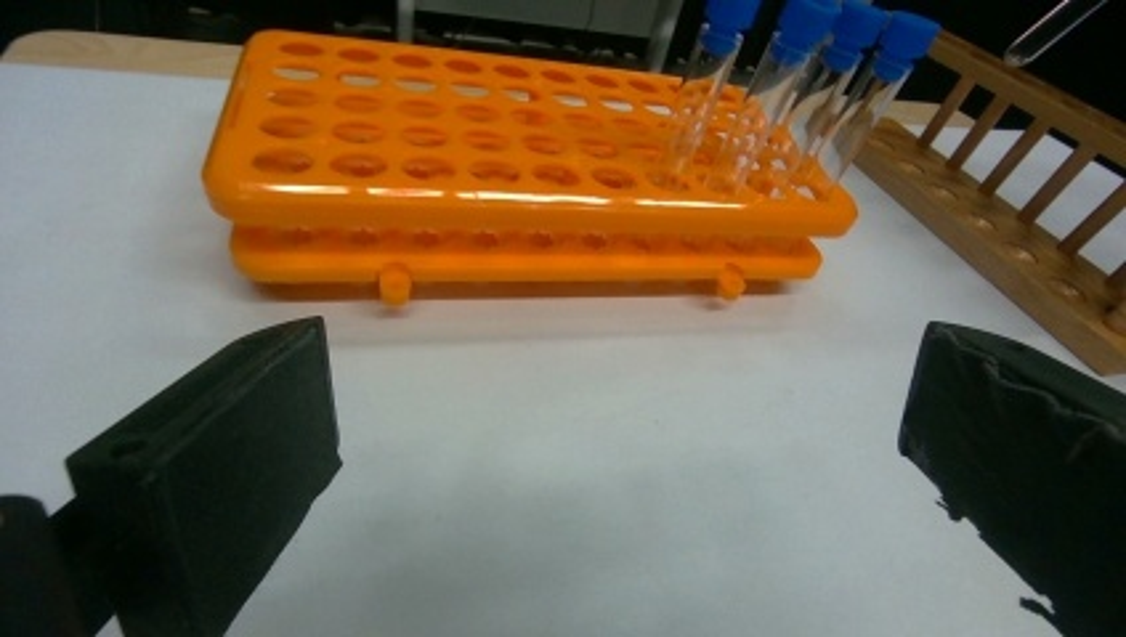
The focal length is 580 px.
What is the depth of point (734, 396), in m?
0.216
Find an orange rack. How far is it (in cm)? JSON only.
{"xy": [412, 165], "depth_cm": 19.9}
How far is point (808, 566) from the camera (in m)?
0.171
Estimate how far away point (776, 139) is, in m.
0.228
